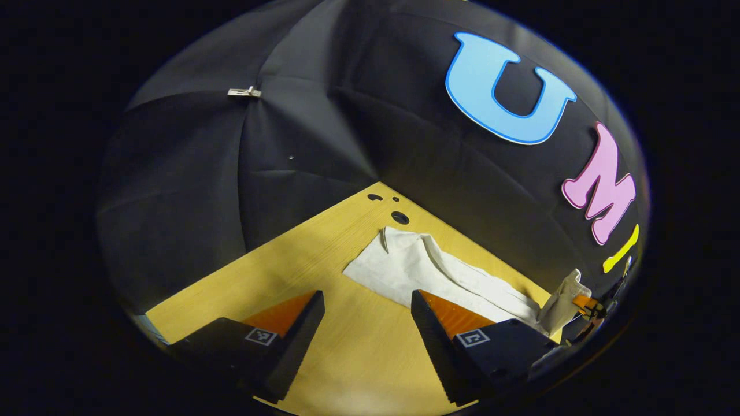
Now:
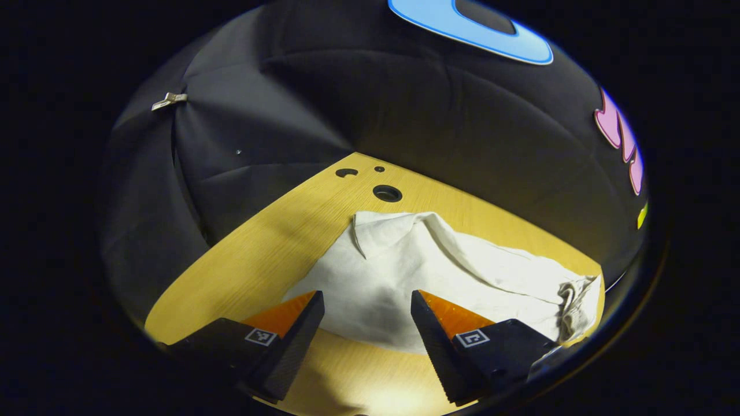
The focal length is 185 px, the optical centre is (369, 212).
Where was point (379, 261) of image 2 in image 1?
[396, 258]
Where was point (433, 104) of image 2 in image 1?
[446, 166]
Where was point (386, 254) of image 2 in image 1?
[400, 254]
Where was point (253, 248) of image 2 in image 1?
[318, 236]
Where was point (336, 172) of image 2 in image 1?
[368, 195]
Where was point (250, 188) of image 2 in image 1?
[290, 189]
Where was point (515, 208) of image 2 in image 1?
[484, 243]
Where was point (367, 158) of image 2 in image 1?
[388, 189]
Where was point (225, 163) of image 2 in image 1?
[277, 164]
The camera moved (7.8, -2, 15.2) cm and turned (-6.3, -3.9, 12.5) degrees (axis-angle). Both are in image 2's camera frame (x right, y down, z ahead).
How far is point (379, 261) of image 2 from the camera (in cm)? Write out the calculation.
In image 1: (396, 258)
Lens distortion: too large to triangulate
Depth by eye ≈ 20.7 cm
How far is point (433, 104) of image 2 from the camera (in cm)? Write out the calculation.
In image 1: (446, 166)
Lens distortion: too large to triangulate
Depth by eye ≈ 23.8 cm
